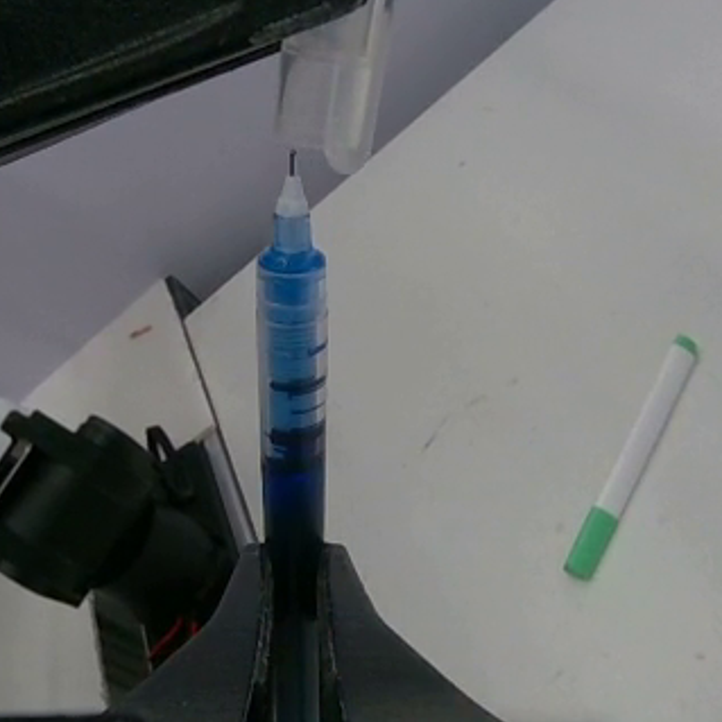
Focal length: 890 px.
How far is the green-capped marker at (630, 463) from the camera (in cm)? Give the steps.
Real size ≈ 12.2 cm
Endpoints: (575, 575), (691, 342)
Size in pixels = sqrt((691 - 575)^2 + (575 - 342)^2) = 260 px
Distance from the camera = focal length * real size / size in pixels = 890 * 12.2 / 260 = 41.8 cm
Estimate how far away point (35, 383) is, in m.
0.752
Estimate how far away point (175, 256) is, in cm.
71.2
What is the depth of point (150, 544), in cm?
46.8
